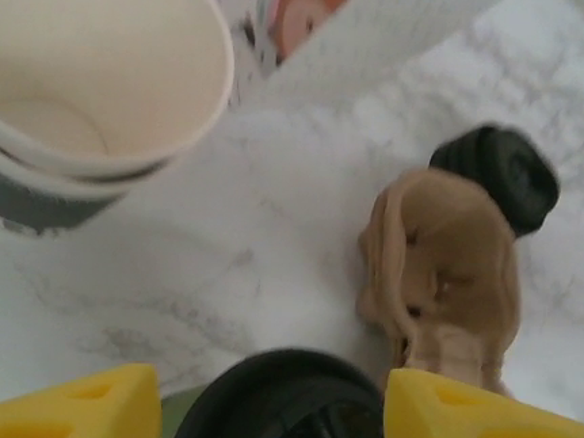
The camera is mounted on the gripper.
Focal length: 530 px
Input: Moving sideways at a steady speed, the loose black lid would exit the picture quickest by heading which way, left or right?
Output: right
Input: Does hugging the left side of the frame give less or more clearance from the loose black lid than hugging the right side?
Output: more
